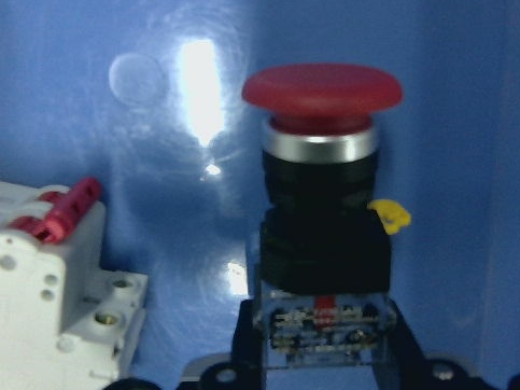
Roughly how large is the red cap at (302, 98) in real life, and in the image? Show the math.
True size ≈ 4.0 cm
Edge pixels: (243, 98), (401, 98)
Size in pixels = 401 − 243 = 158 px
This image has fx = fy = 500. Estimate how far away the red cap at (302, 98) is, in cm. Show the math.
Depth = focal length × true size ÷ size in pixels = 500 × 4.0 ÷ 158 = 12.7 cm
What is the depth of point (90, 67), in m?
0.142
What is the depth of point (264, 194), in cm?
15.6
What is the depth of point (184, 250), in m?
0.161
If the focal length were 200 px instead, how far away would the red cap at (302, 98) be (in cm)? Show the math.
Depth = focal length × true size ÷ size in pixels = 200 × 4.0 ÷ 158 = 5.1 cm
